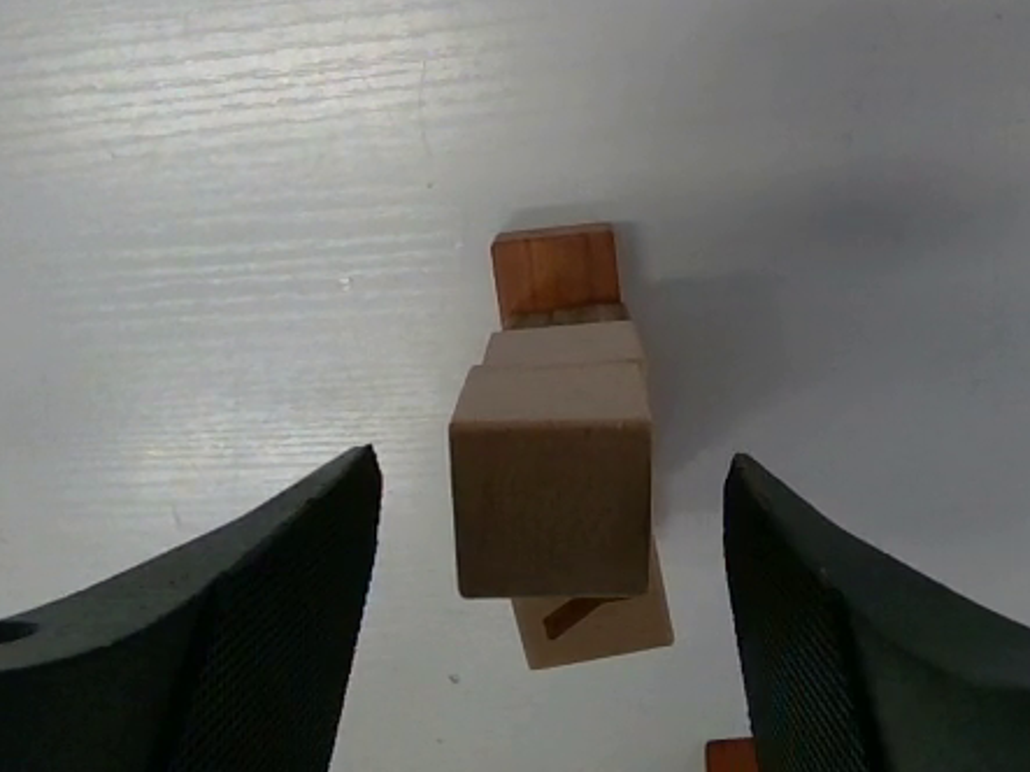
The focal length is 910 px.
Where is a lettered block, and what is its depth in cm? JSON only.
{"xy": [596, 626], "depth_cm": 17.8}
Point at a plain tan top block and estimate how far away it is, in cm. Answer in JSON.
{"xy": [554, 477], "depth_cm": 13.7}
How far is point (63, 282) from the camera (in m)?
0.24
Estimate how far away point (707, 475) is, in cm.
25.0
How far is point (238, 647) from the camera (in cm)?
8.9
